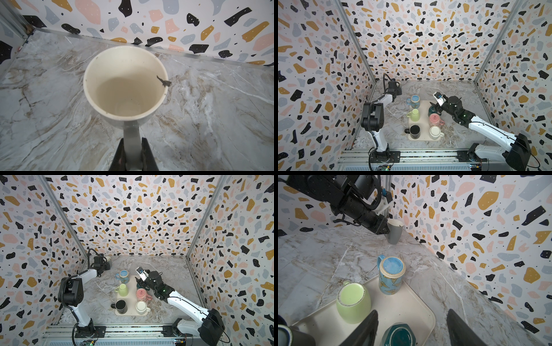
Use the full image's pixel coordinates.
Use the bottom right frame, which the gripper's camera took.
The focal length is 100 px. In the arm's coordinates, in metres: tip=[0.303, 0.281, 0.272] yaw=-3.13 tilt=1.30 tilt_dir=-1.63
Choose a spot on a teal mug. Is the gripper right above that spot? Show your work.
Teal mug: pixel (399, 336)
Spot straight below the gripper: (393, 342)
Error right in the picture ~ 0.010 m
Error up in the picture ~ 0.010 m
Picture right, in the arm's axes = (cos(yaw), sin(yaw)) = (cos(-3.13), sin(-3.13)) = (-1.000, -0.012)
Picture up, in the arm's axes = (-sin(yaw), cos(yaw)) = (0.012, -1.000)
Move = error right * picture right + error up * picture up = 0.010 * (-1.000, -0.012) + 0.010 * (0.012, -1.000) = (-0.010, -0.010) m
Target = tip + move = (0.303, 0.281) + (-0.010, -0.010) = (0.293, 0.271) m
Length of the move = sqrt((-0.010)**2 + (-0.010)**2) = 0.014 m
Lined up (within 0.02 m)? 0.014 < 0.02, so yes
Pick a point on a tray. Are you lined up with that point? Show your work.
Tray: pixel (396, 308)
Spot straight below the gripper: (393, 342)
Error right in the picture ~ 0.008 m
Error up in the picture ~ 0.104 m
Picture right, in the arm's axes = (cos(yaw), sin(yaw)) = (cos(-3.13), sin(-3.13)) = (-1.000, -0.012)
Picture up, in the arm's axes = (-sin(yaw), cos(yaw)) = (0.012, -1.000)
Move = error right * picture right + error up * picture up = 0.008 * (-1.000, -0.012) + 0.104 * (0.012, -1.000) = (-0.007, -0.104) m
Target = tip + move = (0.303, 0.281) + (-0.007, -0.104) = (0.296, 0.177) m
Length of the move = sqrt((-0.007)**2 + (-0.104)**2) = 0.104 m
Lined up (within 0.02 m)? 0.104 >= 0.02, so no
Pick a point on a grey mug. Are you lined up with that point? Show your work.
Grey mug: pixel (395, 232)
Spot straight below the gripper: (393, 342)
Error right in the picture ~ -0.047 m, ignoring height (the point only appears right of the landing spot because of the viewpoint)
Error up in the picture ~ 0.375 m
Picture right, in the arm's axes = (cos(yaw), sin(yaw)) = (cos(-3.13), sin(-3.13)) = (-1.000, -0.012)
Picture up, in the arm's axes = (-sin(yaw), cos(yaw)) = (0.012, -1.000)
Move = error right * picture right + error up * picture up = -0.047 * (-1.000, -0.012) + 0.375 * (0.012, -1.000) = (0.052, -0.374) m
Target = tip + move = (0.303, 0.281) + (0.052, -0.374) = (0.355, -0.093) m
Length of the move = sqrt(0.052**2 + (-0.374)**2) = 0.378 m
Lined up (within 0.02 m)? 0.378 >= 0.02, so no
